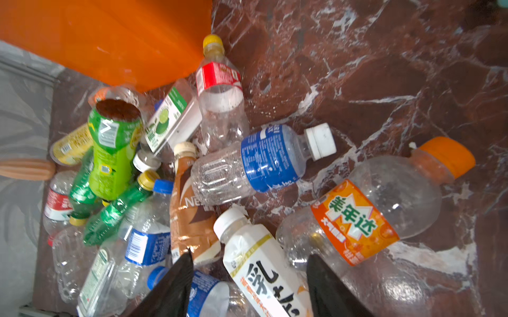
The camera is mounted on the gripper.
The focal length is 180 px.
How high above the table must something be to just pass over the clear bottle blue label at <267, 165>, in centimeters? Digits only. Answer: 6.3
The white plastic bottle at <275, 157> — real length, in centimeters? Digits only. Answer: 15.8
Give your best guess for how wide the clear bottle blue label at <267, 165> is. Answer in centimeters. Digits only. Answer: 4.6
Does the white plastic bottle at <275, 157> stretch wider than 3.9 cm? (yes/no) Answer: yes
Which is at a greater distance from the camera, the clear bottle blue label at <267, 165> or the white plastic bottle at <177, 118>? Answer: white plastic bottle
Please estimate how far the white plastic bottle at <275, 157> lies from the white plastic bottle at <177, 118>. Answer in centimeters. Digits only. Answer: 17.6
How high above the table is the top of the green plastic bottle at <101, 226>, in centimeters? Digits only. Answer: 6.7
